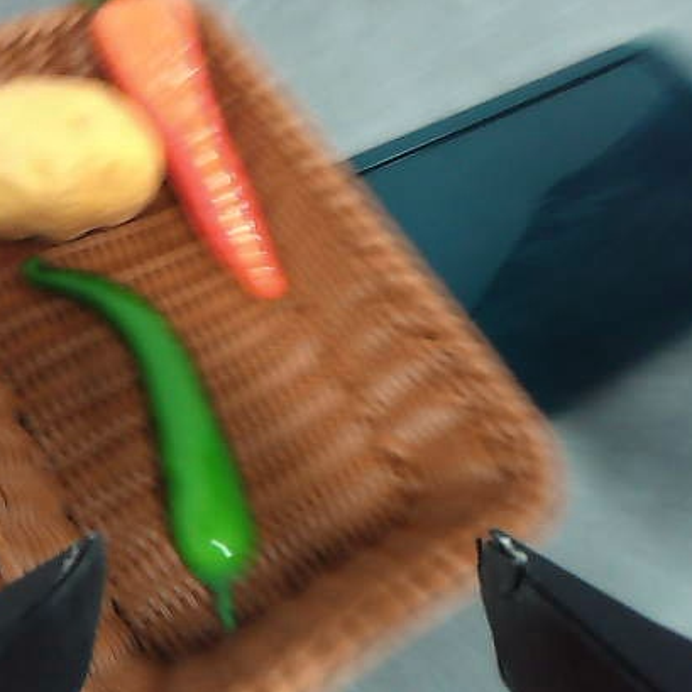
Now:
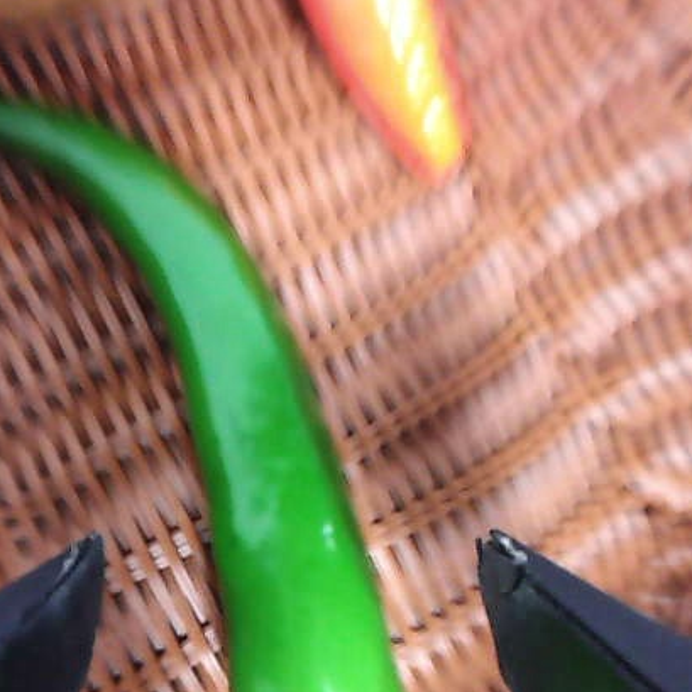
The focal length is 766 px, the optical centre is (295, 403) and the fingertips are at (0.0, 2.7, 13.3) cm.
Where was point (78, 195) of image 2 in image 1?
[97, 314]
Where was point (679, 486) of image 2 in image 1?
[405, 451]
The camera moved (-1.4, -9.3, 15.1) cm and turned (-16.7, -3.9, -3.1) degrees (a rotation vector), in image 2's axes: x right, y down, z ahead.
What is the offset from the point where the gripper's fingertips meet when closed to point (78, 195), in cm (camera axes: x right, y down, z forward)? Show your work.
Same point in image 1: (97, 314)
Lens distortion: small
Without the rotation = (97, 314) rotated by (16.7, 3.9, 3.1) degrees = (150, 66)
Parallax in y = 66 − 195 = -129 px
Pixels from centre = 66 − 403 = -337 px
Depth = (focal length × move down − pixels from centre × move ahead) ÷ parallax = (766 × (-9.3) − (-337) × 15.1) ÷ (-129) = (-7123.8 − (-5088.7)) ÷ (-129) = -2035.1 ÷ (-129) = 15.8 cm
Right of the camera = (x − centre x) × depth ÷ focal length = (78 − 295) × 15.8 ÷ 766 = -4.5 cm
Down from the camera = (y − centre y) × depth ÷ focal length = (195 − 403) × 15.8 ÷ 766 = -4.3 cm
From the fingertips = (right, down, depth) − fingertips = (-4.5, -4.3, 15.8) − (0.0, 2.7, 13.3) = (-4.5, -7.0, 2.5) cm
Between the fingers? no
